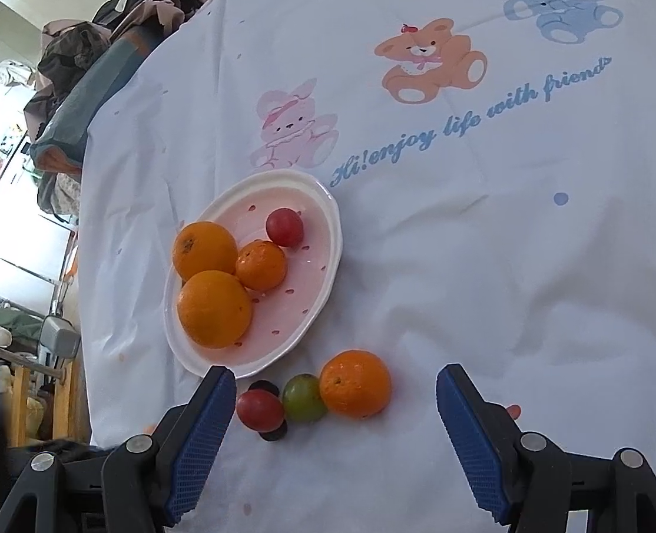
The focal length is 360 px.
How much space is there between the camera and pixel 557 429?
0.149 m

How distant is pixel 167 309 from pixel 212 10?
2.192ft

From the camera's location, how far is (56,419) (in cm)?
116.2

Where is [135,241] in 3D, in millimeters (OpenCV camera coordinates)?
(-262, -36, 444)

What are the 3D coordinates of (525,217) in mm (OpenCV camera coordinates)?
(126, -32, 206)

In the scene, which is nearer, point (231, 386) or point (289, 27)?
point (231, 386)

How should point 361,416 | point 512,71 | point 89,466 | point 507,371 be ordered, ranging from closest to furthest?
point 89,466 < point 507,371 < point 361,416 < point 512,71

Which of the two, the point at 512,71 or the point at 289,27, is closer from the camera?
the point at 512,71

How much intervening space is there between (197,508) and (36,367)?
4.624 ft

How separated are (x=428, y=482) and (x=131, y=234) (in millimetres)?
470

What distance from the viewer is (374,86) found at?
13.05 inches

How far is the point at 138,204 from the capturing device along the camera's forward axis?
1.564ft

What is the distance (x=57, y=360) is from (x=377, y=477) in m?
2.070

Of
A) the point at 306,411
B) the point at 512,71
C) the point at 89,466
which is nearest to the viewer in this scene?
the point at 89,466

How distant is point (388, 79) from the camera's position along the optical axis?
0.324m

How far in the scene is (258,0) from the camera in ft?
1.905

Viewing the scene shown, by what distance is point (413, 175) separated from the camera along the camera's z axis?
26.8 cm

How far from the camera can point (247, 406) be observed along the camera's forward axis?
0.750 ft

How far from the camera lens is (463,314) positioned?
0.208 meters

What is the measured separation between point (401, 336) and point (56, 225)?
2.943m

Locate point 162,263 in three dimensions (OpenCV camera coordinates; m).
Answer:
(-0.190, -0.004, 0.387)

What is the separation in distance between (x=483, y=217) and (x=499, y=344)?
85 mm

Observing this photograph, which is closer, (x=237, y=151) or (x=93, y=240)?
(x=237, y=151)
